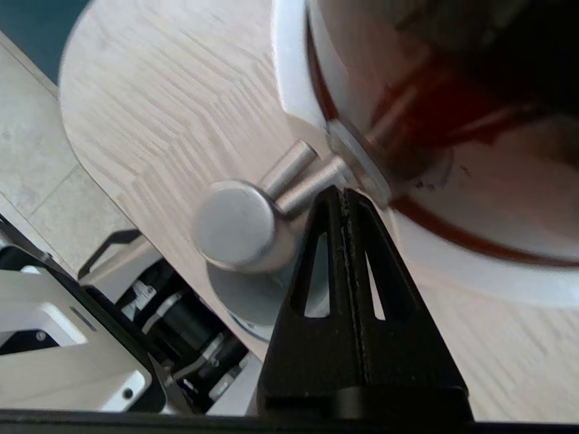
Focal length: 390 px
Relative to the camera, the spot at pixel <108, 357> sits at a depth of 0.408 m.
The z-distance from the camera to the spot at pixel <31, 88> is 1.351 m.
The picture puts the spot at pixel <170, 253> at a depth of 0.386 m.
